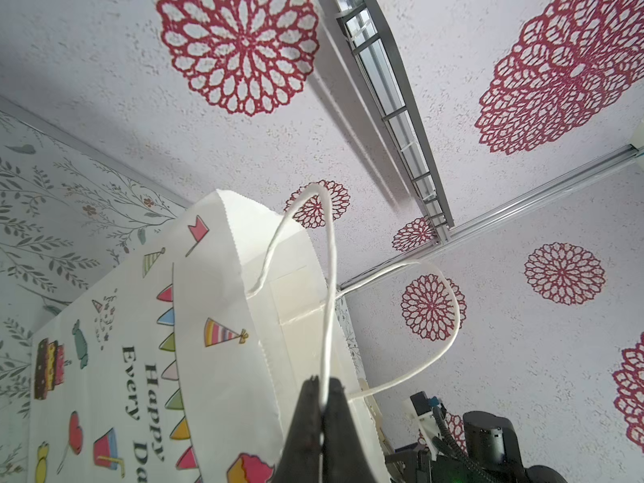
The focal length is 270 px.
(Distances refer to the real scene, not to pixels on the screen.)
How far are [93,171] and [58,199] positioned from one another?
7.1cm

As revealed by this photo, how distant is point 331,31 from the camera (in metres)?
0.388

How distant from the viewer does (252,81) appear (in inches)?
16.42

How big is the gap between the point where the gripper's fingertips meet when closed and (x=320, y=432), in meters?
0.018

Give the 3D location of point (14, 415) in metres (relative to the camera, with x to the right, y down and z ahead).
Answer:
(-0.273, 0.146, 0.238)

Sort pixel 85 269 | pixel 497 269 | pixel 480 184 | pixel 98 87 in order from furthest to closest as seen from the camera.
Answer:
pixel 497 269, pixel 480 184, pixel 98 87, pixel 85 269

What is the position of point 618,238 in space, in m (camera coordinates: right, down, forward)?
(0.821, -0.008, 0.749)

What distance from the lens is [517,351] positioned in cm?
77.7

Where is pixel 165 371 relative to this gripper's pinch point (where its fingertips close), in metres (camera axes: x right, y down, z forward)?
(-0.090, 0.020, 0.062)

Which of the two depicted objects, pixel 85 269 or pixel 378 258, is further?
pixel 378 258

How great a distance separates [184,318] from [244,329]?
46mm

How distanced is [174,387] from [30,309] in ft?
0.828

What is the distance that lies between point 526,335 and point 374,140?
2.267 feet

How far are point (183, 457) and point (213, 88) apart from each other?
434mm

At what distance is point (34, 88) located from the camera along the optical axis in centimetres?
35.4

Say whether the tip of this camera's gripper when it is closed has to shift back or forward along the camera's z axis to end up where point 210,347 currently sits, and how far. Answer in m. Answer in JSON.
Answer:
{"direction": "forward", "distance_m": 0.050}

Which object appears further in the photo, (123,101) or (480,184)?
(480,184)

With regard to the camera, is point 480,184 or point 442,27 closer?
point 442,27

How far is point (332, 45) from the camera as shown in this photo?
1.321 ft

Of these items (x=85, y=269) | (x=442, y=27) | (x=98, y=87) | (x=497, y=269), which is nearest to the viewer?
(x=85, y=269)

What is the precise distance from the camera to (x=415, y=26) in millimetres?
405

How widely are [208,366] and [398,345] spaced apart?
0.906 meters

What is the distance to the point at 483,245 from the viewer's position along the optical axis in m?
0.905

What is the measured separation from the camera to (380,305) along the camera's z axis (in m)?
1.022

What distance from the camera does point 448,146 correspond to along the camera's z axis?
0.621 m

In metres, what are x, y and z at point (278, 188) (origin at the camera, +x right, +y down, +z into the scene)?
(-0.099, -0.113, 0.608)

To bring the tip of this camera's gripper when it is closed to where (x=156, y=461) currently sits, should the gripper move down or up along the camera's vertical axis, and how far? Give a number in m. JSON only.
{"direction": "down", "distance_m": 0.063}
